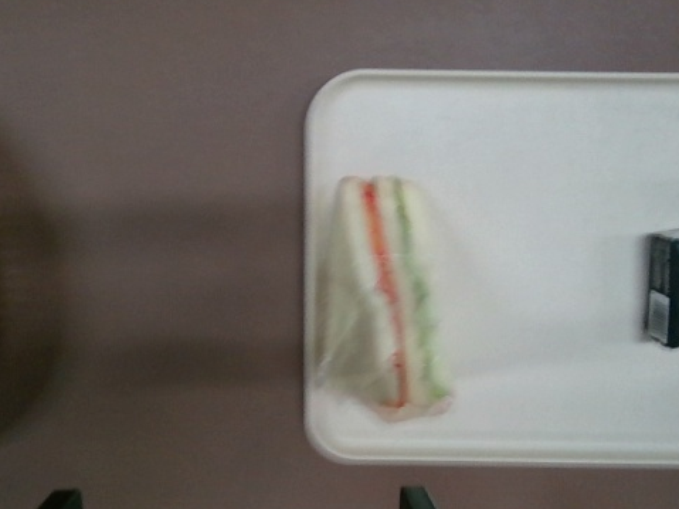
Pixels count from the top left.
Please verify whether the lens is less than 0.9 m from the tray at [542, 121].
yep
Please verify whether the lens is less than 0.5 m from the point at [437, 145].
yep
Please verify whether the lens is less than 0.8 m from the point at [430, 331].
yep
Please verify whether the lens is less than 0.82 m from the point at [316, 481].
yep
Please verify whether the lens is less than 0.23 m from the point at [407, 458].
nope
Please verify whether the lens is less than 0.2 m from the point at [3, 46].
nope
